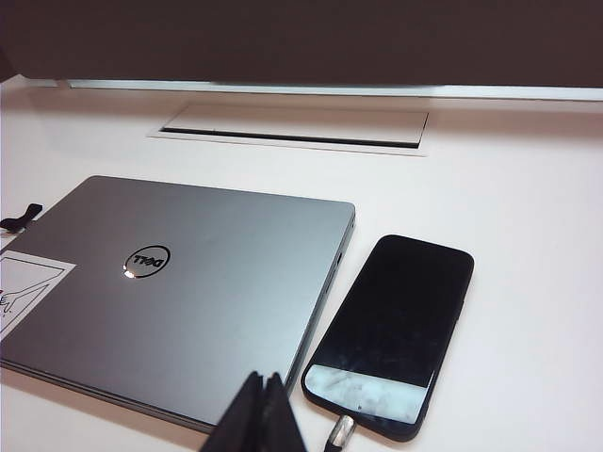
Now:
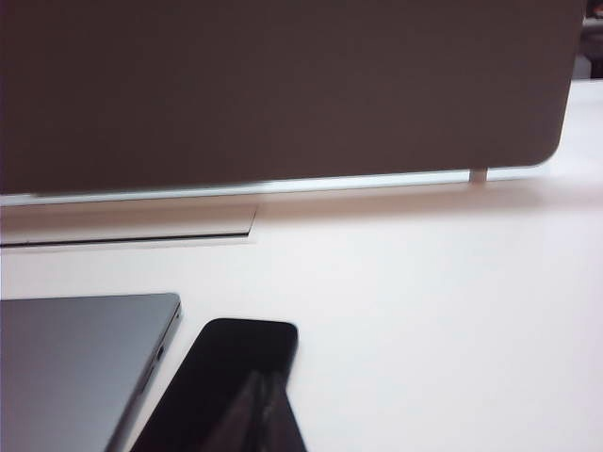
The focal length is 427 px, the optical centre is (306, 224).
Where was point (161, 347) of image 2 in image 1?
[340, 254]
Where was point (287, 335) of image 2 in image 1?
[462, 265]
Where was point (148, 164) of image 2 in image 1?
[322, 60]
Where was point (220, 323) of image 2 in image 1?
[393, 240]
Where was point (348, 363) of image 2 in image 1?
[525, 305]
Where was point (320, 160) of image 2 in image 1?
[512, 65]
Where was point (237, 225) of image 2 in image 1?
[408, 134]
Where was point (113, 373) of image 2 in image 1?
[303, 272]
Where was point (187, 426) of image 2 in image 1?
[367, 333]
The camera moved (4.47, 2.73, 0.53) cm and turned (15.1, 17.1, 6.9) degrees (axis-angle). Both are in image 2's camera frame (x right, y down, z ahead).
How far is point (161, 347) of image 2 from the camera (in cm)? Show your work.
Match in image 1: (340, 254)
Lens distortion: small
Corrected for the turn = (340, 254) rotated by (-15.1, -17.1, -6.9) degrees = (220, 378)
Shift in x = 220 - 161 = 59 px
Pixels from centre = 220 - 306 = -86 px
Depth = (focal length * move right - pixels from centre * move ahead) / shift = (427 * 4.47 - (-86) * 0.53) / 59 = (1908.69 - (-45.58)) / 59 = 1954.27 / 59 = 33.1 cm
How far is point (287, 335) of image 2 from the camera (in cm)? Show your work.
Match in image 1: (462, 265)
Lens distortion: small
Corrected for the turn = (462, 265) rotated by (-15.1, -17.1, -6.9) degrees = (343, 366)
Shift in x = 343 - 287 = 56 px
Pixels from centre = 343 - 306 = 37 px
Depth = (focal length * move right - pixels from centre * move ahead) / shift = (427 * 4.47 - 37 * 0.53) / 56 = (1908.69 - 19.61) / 56 = 1889.08 / 56 = 33.7 cm
